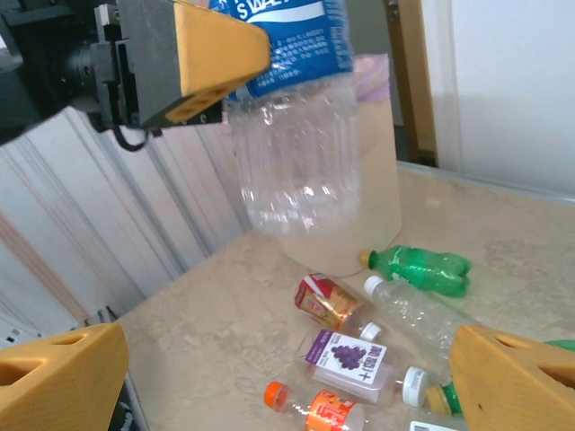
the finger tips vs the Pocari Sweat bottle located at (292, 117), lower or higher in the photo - lower
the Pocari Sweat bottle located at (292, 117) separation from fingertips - 10.3 centimeters
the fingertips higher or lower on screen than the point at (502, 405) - higher
